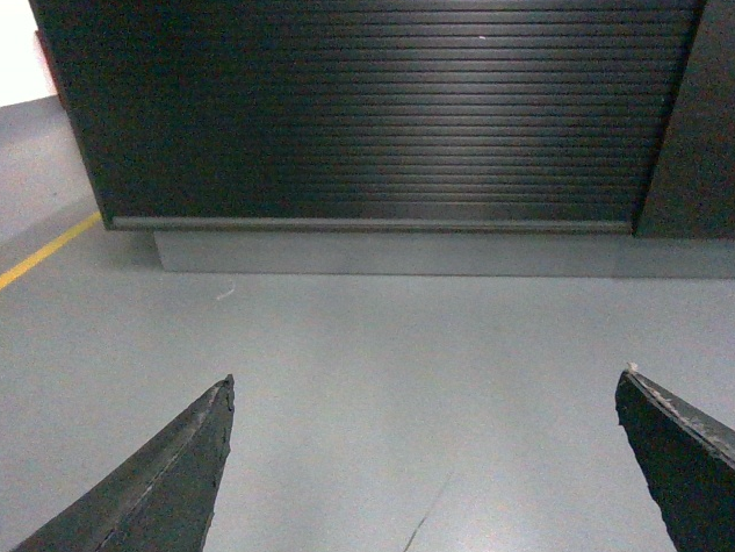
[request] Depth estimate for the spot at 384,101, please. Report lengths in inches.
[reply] Roughly 40.3 inches.
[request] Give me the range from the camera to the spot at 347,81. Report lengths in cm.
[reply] Roughly 101.5 centimetres.
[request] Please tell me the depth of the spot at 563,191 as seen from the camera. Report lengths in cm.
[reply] Roughly 108.0 centimetres.
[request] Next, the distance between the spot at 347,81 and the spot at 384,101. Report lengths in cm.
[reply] Roughly 9.0 centimetres.
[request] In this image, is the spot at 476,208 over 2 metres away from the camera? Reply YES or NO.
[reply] NO.
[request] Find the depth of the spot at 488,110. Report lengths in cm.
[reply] Roughly 100.6 centimetres.
